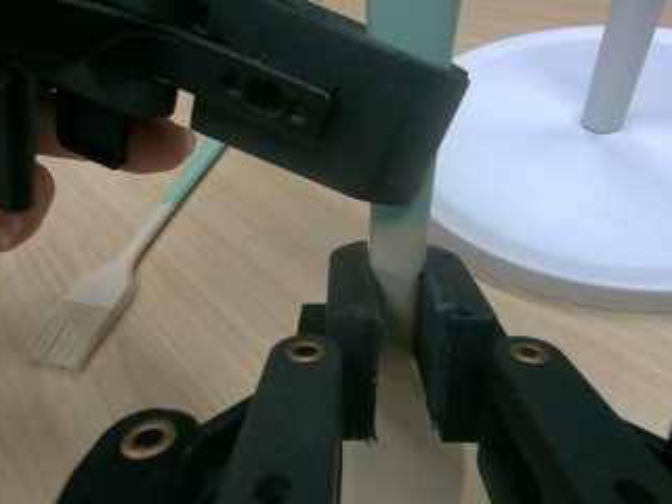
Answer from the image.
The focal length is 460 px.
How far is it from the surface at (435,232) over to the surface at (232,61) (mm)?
About 147 millimeters.
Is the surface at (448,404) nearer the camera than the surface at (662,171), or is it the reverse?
The surface at (448,404).
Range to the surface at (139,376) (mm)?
About 189 millimeters.
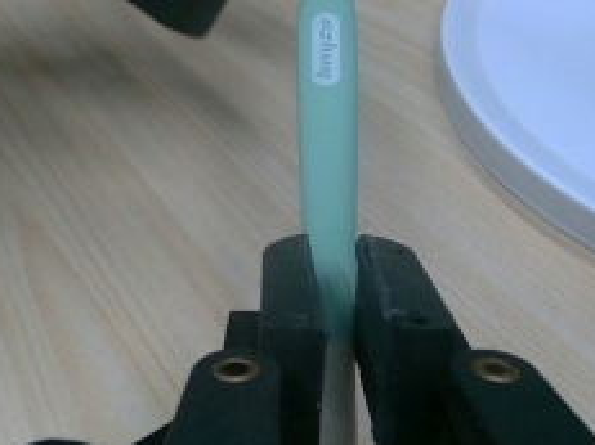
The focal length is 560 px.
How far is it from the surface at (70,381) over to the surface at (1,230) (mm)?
About 62 millimeters.
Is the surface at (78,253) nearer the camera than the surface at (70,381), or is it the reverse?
The surface at (70,381).
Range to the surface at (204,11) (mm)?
About 145 millimeters.
